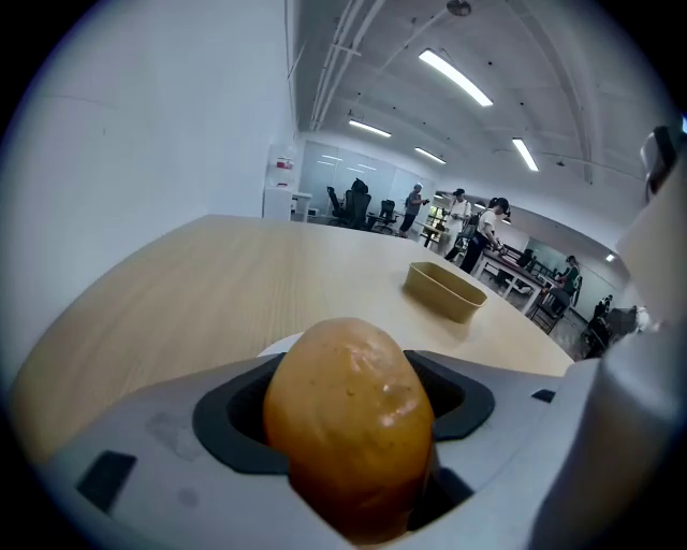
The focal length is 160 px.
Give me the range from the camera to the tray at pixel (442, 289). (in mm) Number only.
257
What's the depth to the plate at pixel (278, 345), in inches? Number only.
5.6
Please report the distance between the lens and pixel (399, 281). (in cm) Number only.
34.3
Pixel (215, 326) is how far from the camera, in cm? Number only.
14.7
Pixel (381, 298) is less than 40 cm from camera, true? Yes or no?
Yes.
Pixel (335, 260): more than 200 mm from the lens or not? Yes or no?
Yes.
